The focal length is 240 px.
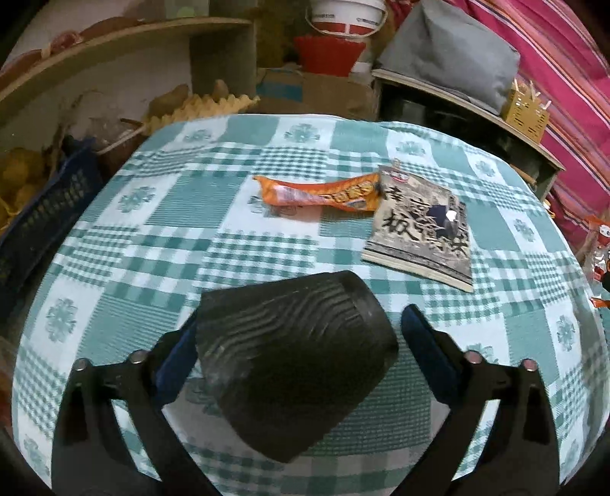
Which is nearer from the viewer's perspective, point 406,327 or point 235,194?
point 406,327

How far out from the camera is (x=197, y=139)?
0.956ft

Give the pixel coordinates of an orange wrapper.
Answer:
(320, 193)

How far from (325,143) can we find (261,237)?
180 millimetres

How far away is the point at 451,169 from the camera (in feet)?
0.934

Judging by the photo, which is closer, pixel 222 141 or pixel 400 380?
pixel 400 380

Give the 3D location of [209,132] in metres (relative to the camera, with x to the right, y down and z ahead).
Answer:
(-0.141, -0.164, 0.303)

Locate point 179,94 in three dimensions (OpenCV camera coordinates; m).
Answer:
(-0.376, -0.449, 0.530)

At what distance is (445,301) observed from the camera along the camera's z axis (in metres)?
0.146

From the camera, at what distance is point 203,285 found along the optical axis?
148 mm

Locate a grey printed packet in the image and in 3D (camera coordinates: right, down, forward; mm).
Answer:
(423,233), at (94, -8, 170)

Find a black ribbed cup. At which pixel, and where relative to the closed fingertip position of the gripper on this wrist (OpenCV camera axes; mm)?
(294,363), offset (-3, 5, -60)

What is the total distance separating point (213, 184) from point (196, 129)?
173 mm

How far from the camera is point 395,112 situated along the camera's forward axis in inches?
27.64

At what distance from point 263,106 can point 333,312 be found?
2.415 feet

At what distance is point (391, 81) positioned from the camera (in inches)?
21.91

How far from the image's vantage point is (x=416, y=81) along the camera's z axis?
0.620 metres

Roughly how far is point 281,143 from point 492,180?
0.344 meters

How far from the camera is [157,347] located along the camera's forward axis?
70 mm

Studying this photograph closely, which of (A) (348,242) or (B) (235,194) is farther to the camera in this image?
(B) (235,194)
